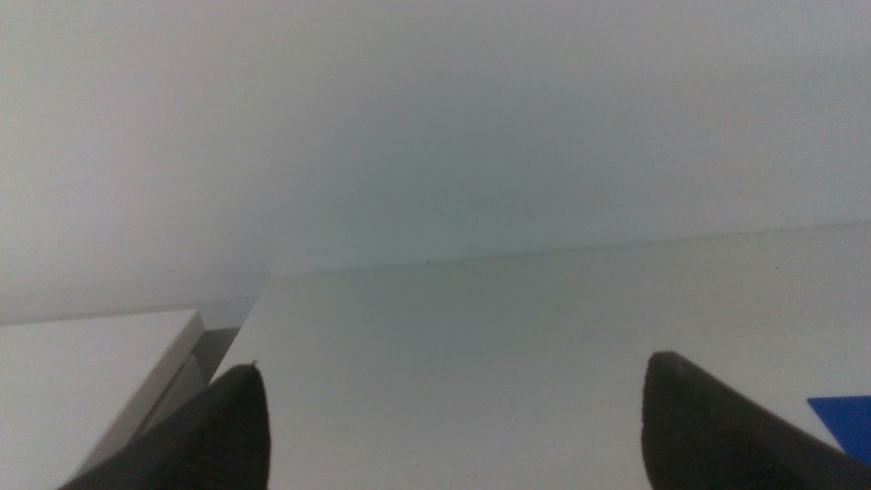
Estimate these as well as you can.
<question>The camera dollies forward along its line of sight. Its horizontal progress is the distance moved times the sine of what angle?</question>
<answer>67 degrees.</answer>
